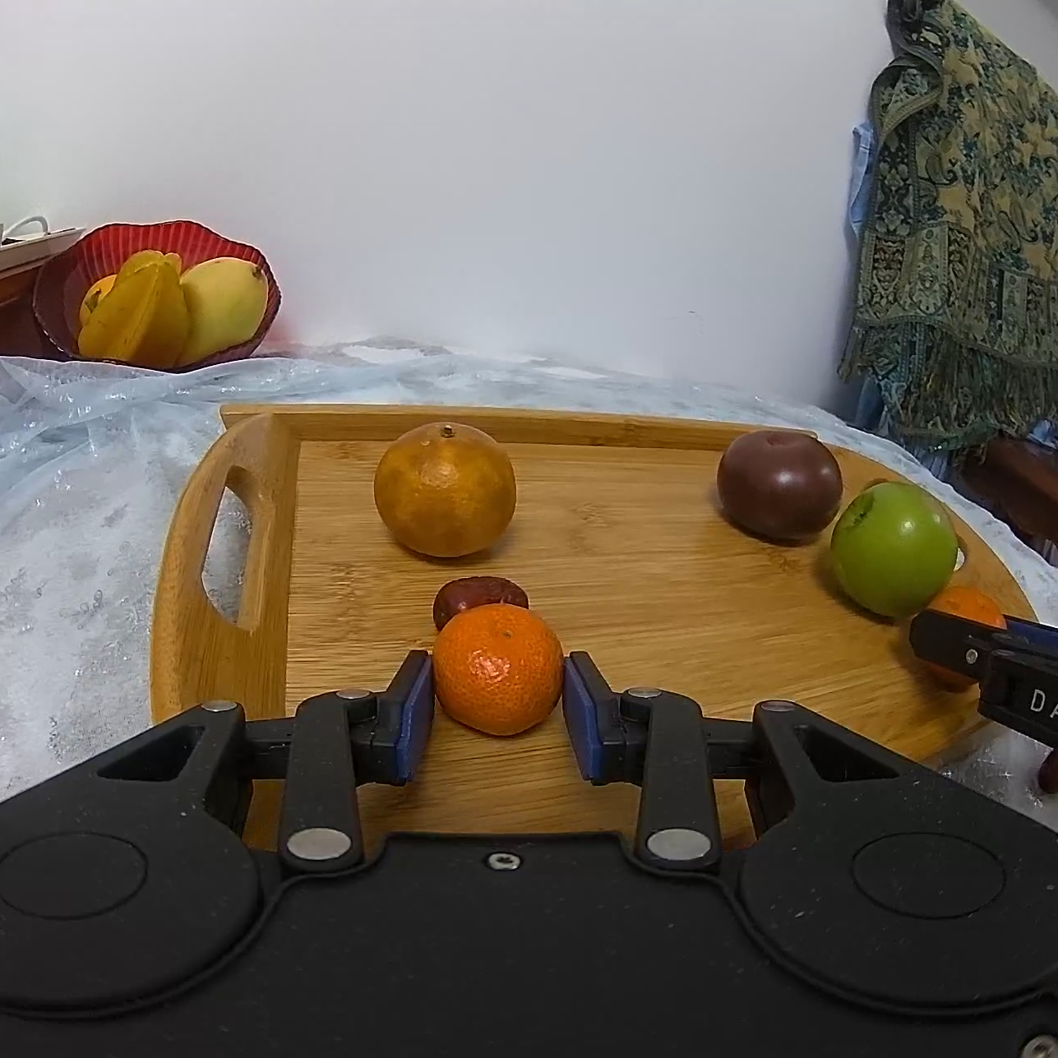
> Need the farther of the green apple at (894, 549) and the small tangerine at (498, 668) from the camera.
the green apple
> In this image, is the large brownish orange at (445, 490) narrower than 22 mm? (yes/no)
no
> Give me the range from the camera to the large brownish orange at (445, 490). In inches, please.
8.3 in
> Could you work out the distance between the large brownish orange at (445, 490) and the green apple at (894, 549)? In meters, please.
0.180 m
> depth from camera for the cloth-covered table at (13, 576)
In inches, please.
7.7 in
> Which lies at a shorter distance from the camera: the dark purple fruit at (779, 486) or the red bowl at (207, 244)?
the dark purple fruit
